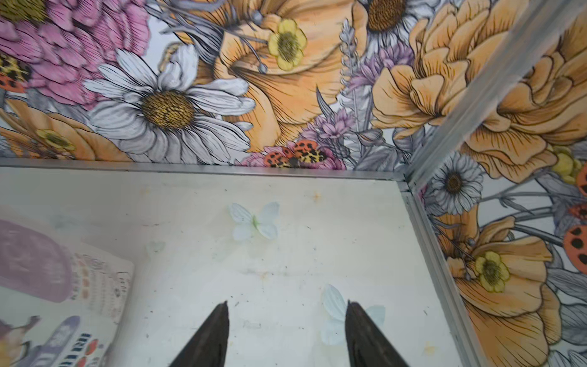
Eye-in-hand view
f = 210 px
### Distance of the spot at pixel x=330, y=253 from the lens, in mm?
404 millimetres

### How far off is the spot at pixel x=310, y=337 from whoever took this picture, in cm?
32.1 centimetres

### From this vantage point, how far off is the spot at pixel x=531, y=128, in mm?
331 millimetres

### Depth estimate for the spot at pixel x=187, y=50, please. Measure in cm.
33.8 centimetres

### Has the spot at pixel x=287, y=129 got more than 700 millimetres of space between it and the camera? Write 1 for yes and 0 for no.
0

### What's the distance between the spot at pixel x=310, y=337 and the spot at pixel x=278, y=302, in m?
0.068 metres

